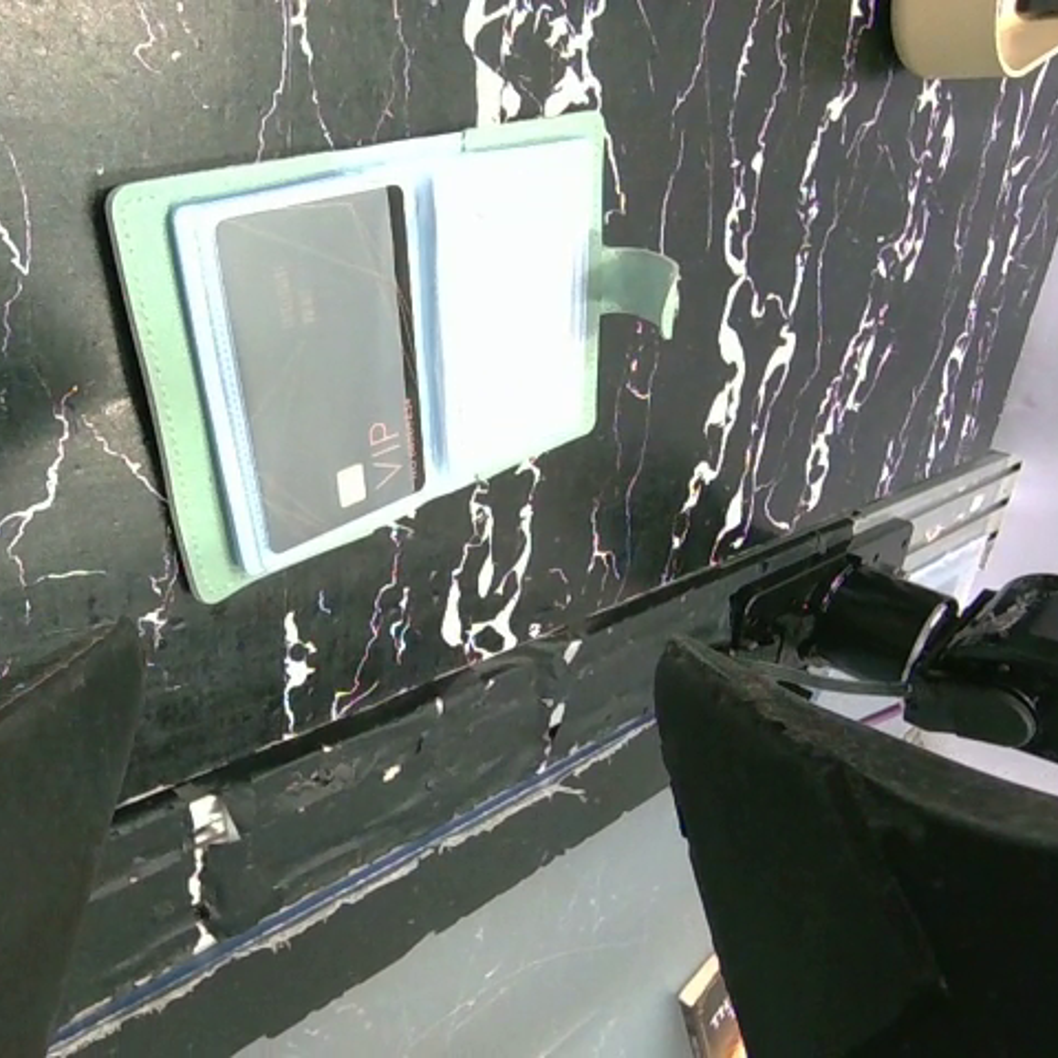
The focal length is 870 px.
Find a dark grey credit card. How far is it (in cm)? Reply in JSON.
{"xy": [316, 270], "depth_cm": 20.8}
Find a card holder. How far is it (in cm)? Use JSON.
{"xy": [364, 325], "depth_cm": 22.3}
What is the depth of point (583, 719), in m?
0.383
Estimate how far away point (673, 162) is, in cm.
29.3
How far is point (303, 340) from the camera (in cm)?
21.3
